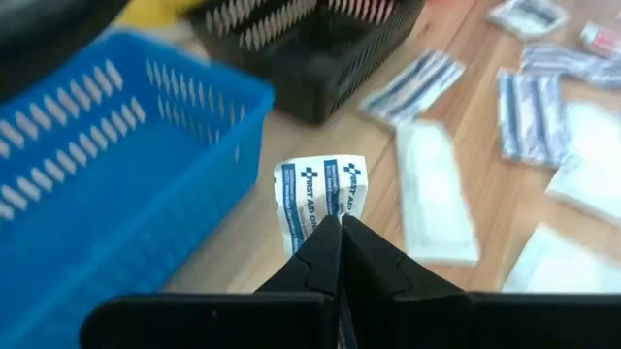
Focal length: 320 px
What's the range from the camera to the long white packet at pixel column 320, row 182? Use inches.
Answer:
4.2 in or so.
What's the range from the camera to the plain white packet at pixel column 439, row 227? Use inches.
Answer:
6.4 in or so.
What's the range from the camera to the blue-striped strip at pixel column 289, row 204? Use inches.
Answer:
4.2 in or so.
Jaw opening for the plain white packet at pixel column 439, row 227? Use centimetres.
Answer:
Best guess: 3.5 cm.
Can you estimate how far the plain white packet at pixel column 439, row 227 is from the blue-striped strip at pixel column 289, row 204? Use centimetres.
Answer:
~9.3 cm
